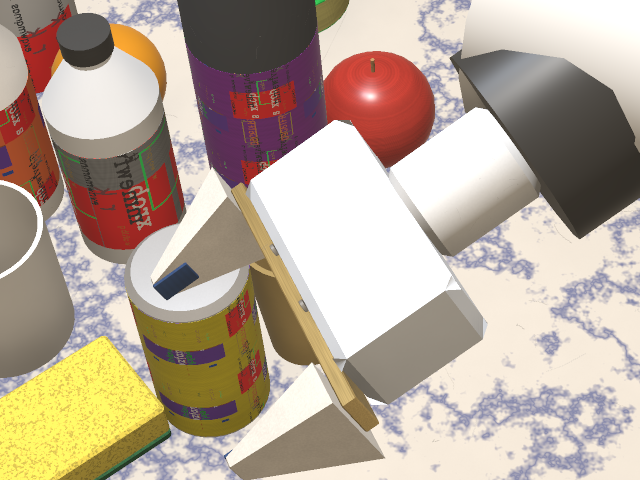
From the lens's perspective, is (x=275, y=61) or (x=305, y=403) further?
(x=275, y=61)

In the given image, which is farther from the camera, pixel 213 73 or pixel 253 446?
pixel 213 73

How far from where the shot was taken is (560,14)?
1.709ft

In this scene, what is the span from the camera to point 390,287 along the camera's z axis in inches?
20.92

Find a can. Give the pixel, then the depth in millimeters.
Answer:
(200, 344), 793 millimeters

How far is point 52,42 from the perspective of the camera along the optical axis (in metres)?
1.02

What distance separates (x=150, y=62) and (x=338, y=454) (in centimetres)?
50.5

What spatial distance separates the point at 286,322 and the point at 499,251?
159 millimetres

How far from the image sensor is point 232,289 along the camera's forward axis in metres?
0.78

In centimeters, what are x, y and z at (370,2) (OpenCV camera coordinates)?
(3.6, -17.0, 108.5)

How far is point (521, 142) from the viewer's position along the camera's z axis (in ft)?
1.72

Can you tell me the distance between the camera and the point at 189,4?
81.7 centimetres

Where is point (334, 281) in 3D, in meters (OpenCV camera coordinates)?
(0.005, 0.015, 0.546)

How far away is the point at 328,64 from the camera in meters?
1.05

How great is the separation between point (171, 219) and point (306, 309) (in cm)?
40.3

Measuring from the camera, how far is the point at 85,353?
0.88m

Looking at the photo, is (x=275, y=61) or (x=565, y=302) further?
(x=565, y=302)

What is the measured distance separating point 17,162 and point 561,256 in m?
0.34
